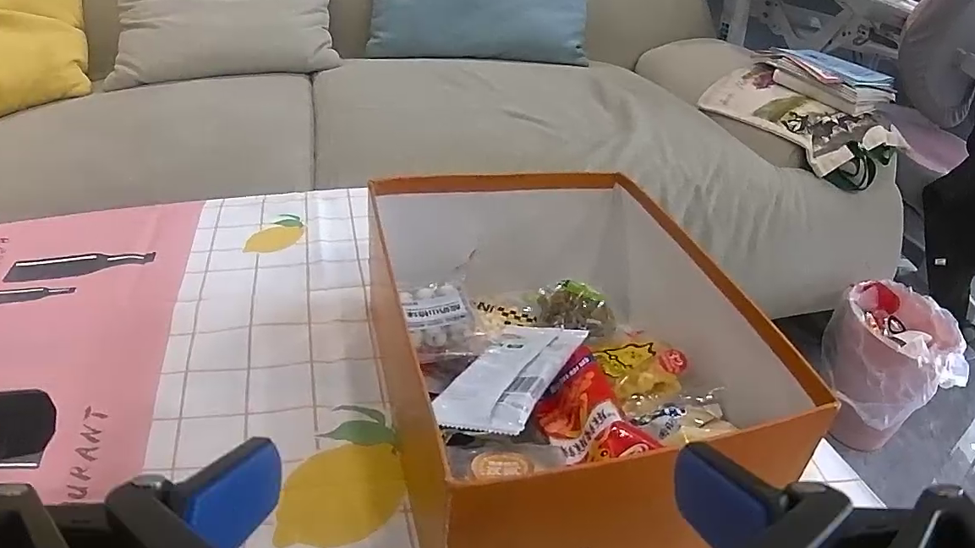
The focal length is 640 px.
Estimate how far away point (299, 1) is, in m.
1.102
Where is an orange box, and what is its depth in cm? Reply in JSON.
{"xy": [581, 525], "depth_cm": 28.2}
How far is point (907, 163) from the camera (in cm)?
106.0
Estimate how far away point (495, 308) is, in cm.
51.0
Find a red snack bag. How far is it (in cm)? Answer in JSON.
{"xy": [581, 419], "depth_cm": 37.2}
